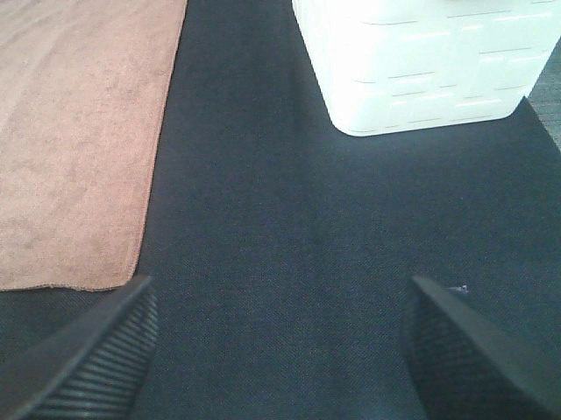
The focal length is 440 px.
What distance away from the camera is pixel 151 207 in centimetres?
41.7

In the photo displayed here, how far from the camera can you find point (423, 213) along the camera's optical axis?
0.393 meters

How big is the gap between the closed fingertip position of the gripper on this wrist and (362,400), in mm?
221

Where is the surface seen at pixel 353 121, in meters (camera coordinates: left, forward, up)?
(-0.073, 0.437, 0.074)

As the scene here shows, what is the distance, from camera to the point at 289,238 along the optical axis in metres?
0.385

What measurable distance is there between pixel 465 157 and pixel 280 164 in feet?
0.593

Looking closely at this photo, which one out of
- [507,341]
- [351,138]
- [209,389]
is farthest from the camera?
[351,138]

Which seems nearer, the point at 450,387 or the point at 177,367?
the point at 450,387

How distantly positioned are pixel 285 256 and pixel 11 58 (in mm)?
468

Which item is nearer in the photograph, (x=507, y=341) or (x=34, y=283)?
(x=507, y=341)

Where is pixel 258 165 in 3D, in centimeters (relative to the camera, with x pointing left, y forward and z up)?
(2.3, 43.8, 2.9)

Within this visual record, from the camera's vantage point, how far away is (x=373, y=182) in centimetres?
41.6

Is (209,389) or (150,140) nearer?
(209,389)

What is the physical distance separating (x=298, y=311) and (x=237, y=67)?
32.0 centimetres

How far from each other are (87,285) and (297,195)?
0.651ft

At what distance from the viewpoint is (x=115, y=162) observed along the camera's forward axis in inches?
17.94

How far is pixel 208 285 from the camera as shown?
36.4cm

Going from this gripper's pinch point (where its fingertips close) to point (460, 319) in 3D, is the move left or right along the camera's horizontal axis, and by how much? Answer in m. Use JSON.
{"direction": "right", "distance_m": 0.038}

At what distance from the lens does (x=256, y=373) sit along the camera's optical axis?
0.319 metres

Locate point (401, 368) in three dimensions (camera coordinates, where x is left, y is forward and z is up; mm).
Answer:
(-86, 315, -124)

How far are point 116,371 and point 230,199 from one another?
1.059 feet

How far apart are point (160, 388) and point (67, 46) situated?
1.536ft

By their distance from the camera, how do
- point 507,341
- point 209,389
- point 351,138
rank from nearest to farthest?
point 507,341 < point 209,389 < point 351,138

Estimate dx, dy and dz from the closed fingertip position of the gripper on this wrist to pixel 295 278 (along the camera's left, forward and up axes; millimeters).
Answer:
(-12, 241, -38)

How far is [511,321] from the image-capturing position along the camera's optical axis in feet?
1.087

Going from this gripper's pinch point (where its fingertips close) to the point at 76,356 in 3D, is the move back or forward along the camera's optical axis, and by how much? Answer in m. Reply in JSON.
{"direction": "back", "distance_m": 0.041}

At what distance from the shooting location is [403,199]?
0.403m
